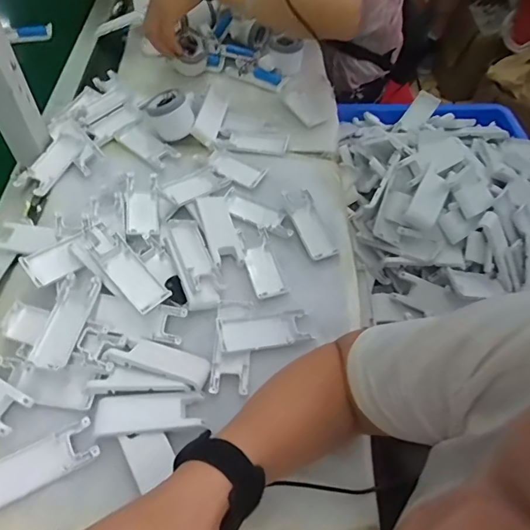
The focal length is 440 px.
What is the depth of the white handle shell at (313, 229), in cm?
57.0
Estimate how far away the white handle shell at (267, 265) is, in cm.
55.0
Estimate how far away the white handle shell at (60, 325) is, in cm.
46.0
